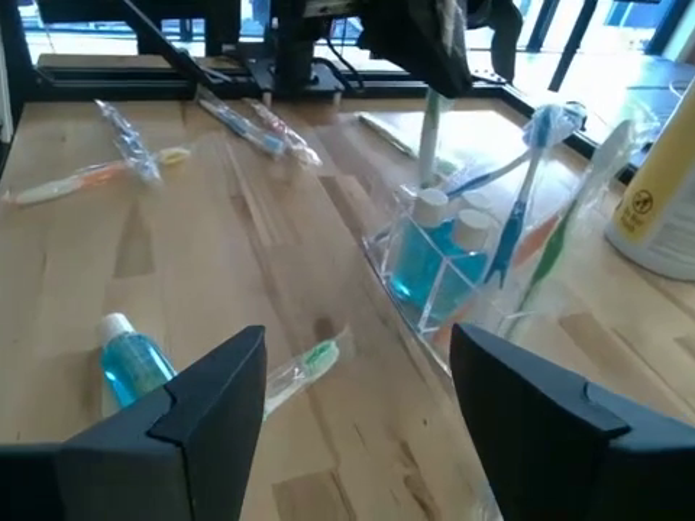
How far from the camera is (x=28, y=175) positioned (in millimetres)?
440

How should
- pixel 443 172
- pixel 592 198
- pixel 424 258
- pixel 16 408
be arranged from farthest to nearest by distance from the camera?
pixel 443 172, pixel 424 258, pixel 592 198, pixel 16 408

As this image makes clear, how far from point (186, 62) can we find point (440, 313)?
48.9cm

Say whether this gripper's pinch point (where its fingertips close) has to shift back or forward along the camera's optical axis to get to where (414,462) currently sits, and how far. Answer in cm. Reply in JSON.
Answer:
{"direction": "forward", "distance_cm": 17.5}

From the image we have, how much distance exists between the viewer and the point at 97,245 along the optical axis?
383 millimetres

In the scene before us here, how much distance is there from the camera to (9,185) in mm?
422

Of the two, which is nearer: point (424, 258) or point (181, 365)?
point (181, 365)

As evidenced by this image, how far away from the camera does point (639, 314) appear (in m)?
0.429

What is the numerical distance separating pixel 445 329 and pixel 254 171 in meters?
0.281

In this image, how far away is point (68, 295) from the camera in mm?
337

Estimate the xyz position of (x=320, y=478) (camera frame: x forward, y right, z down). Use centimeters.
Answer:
(26.7, -1.5, 12.4)

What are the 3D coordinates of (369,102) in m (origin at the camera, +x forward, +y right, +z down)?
(0.725, 0.034, -0.244)

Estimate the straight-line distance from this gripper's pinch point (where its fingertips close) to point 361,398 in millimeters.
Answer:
216

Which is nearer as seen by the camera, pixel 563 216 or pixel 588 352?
pixel 563 216

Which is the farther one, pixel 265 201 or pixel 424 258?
pixel 265 201

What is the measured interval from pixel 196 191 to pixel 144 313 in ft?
0.554

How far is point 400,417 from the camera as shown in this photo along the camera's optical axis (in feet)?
1.008

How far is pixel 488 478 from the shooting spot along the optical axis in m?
0.091

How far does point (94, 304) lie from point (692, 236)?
0.519 m

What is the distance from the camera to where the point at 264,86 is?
652 millimetres

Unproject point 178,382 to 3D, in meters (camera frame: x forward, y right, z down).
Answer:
(0.073, -0.027, 0.019)

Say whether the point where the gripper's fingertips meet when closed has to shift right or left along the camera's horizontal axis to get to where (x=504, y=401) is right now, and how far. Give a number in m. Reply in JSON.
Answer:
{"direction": "right", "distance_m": 0.023}

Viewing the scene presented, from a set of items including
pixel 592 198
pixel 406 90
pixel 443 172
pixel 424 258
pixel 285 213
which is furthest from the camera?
pixel 406 90

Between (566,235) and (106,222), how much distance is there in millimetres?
369

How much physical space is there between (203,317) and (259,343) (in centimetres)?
26.7

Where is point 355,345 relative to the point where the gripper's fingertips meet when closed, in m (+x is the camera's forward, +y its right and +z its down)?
(0.238, 0.001, 0.044)

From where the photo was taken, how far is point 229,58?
0.726 m
